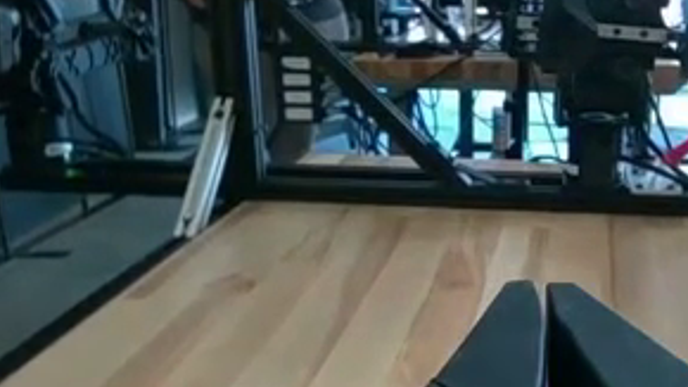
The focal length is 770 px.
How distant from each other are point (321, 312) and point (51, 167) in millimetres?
475

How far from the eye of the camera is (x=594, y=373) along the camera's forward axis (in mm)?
76

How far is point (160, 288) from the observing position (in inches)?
25.18

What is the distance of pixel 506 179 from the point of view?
2.574 feet

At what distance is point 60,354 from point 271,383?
15.2cm

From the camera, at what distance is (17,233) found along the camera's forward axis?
128.29 inches

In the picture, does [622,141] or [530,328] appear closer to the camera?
[530,328]

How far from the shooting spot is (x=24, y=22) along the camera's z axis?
835 millimetres

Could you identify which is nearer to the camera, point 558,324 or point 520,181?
point 558,324

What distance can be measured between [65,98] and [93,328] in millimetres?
397

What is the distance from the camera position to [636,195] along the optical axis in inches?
28.34

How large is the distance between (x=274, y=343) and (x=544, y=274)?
8.71 inches

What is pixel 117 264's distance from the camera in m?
0.694

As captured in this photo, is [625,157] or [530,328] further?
[625,157]

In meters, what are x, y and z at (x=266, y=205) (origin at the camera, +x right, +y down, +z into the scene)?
(-0.075, 0.012, 0.828)

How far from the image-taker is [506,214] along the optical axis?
0.746 metres

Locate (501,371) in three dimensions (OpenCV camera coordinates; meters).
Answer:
(0.016, 0.018, 0.076)

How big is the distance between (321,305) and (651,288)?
252mm

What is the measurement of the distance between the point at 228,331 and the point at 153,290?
0.348ft

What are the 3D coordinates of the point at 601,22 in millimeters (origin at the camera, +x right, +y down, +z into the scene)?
(194, -129, 559)

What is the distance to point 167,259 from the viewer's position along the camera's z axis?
2.282 ft
